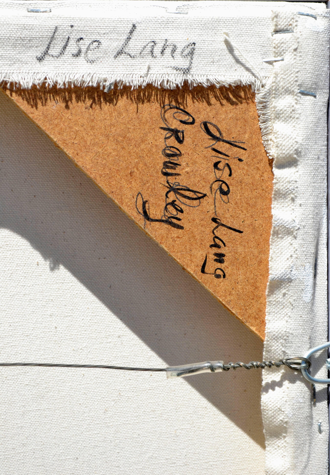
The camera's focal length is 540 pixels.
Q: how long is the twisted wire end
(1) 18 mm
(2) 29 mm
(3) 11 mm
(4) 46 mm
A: 4
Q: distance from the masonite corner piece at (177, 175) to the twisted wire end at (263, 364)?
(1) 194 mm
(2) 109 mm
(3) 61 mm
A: 2
